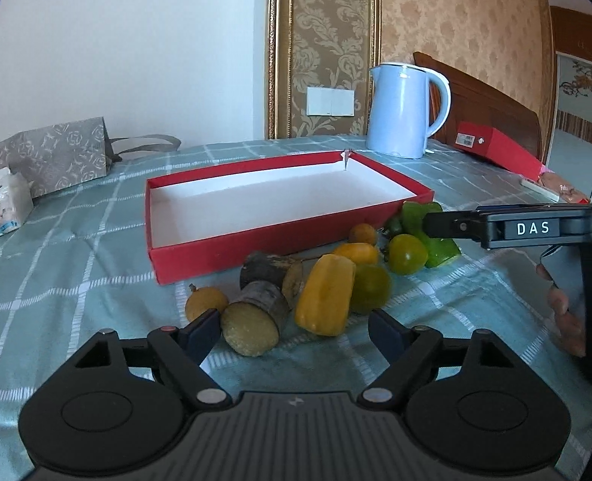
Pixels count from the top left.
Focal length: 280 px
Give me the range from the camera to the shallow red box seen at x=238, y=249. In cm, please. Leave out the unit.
22.0
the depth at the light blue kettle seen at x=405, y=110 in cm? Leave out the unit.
58.4
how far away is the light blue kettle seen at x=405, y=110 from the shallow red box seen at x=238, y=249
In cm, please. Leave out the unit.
57.0
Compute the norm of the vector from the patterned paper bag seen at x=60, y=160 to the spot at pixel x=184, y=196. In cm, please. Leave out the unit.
30.2
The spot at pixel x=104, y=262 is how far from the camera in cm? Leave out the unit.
22.5
